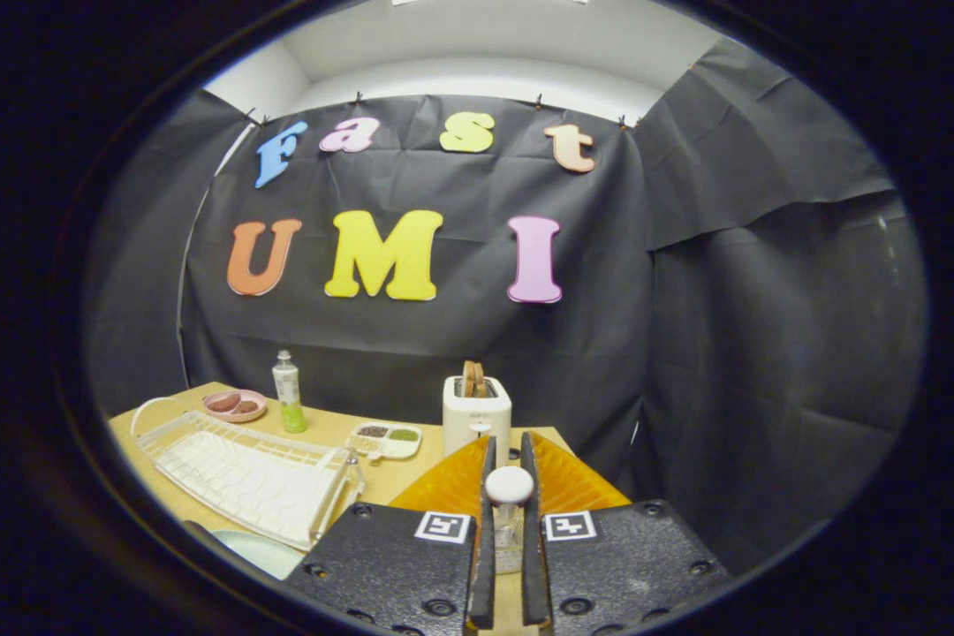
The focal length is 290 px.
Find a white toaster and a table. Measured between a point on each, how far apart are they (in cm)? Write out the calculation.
White toaster: pixel (476, 412), depth ≈ 46.2 cm
Table: pixel (336, 431), depth ≈ 54.3 cm
Offset in the image plane ≈ 38.3 cm
Depth offset = 54.3 - 46.2 = 8.1 cm
Total distance = sqrt(offset in the image plane^2 + depth offset^2) = sqrt(38.3^2 + 8.1^2) = 39.1 cm
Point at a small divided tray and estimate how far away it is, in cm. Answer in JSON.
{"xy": [387, 437], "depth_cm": 54.3}
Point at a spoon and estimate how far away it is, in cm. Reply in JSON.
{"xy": [509, 486], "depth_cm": 8.5}
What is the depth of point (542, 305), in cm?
85.6
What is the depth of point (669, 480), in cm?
61.6
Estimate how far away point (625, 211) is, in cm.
88.8
